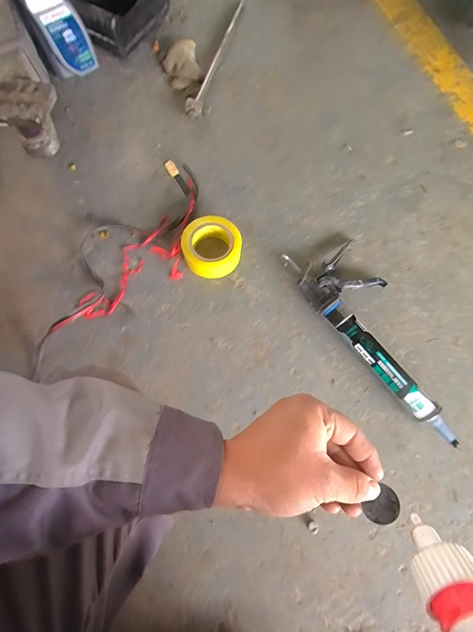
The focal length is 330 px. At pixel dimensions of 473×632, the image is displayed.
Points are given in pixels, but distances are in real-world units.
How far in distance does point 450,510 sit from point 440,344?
0.286 metres

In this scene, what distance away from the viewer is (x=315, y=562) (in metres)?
0.518

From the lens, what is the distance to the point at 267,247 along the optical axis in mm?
693

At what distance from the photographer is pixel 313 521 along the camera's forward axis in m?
0.537

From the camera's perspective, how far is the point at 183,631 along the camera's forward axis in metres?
0.487

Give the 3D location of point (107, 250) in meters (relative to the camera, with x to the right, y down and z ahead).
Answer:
(-0.261, -0.133, 0.667)

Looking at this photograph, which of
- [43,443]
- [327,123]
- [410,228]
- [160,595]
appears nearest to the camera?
[43,443]

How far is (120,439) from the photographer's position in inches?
8.81

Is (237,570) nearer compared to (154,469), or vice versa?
(154,469)

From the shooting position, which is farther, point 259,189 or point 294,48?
point 294,48

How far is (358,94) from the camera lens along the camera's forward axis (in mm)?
847

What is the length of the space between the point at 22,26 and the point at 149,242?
24.95 inches

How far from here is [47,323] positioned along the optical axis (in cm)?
61.2

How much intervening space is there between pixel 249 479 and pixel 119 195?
0.660 m

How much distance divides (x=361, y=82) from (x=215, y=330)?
2.536 ft

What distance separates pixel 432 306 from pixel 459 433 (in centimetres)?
24.2

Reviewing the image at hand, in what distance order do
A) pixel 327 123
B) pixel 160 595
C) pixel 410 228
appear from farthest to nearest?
pixel 327 123, pixel 410 228, pixel 160 595

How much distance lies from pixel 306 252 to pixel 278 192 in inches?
6.18

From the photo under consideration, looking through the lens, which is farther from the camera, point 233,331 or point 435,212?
point 435,212

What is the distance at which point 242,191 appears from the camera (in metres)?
0.730

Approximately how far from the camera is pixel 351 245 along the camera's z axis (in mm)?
699

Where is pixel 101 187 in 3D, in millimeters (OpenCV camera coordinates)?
(-294, -280, 714)

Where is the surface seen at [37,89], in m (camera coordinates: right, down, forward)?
(-0.349, -0.396, 0.576)
